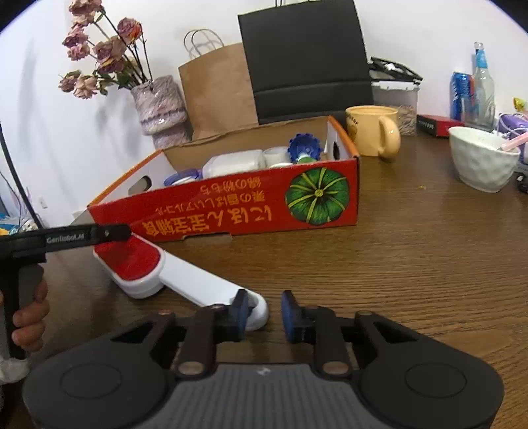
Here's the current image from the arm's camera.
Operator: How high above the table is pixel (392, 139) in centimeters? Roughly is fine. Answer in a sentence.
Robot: It's 4 cm up.
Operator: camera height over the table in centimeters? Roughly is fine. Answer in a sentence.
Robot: The camera is at 15 cm.
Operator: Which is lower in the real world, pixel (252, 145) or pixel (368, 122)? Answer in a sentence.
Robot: Pixel (252, 145) is lower.
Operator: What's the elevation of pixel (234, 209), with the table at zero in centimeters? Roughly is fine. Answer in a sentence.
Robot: Its height is 3 cm.
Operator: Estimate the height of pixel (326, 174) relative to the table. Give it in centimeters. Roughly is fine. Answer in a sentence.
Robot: Its height is 6 cm.
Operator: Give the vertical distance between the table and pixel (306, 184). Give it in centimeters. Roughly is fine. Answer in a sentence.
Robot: Its height is 5 cm.
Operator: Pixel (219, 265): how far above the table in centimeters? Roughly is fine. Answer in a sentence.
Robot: It's 0 cm up.
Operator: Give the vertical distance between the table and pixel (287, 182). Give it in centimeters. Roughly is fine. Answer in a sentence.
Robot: Its height is 6 cm.
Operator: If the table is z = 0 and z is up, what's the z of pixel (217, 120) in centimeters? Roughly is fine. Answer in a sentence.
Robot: Its height is 7 cm.
